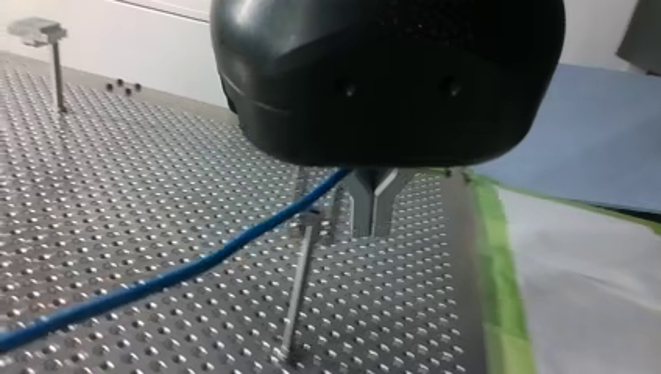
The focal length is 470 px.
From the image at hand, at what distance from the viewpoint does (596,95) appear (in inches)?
38.75

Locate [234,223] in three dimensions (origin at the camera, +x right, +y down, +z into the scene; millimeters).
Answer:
(-103, 22, 481)

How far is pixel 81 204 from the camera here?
457mm

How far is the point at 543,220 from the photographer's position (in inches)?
25.51

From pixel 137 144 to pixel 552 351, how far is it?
511mm

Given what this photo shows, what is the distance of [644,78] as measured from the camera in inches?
41.20

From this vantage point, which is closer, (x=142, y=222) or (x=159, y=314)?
(x=159, y=314)

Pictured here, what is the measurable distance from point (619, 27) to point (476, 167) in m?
0.760

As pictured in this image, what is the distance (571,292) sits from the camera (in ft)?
1.677

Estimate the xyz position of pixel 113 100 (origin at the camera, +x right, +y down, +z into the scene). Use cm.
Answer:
(-32.3, -14.7, 69.0)

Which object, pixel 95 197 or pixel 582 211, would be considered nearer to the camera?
pixel 95 197

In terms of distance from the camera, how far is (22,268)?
368 millimetres

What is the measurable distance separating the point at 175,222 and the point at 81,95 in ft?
1.133

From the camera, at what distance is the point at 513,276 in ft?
1.651

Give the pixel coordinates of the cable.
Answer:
(233,246)

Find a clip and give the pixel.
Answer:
[306,226]

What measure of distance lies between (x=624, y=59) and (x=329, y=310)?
3.921ft

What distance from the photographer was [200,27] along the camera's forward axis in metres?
1.176
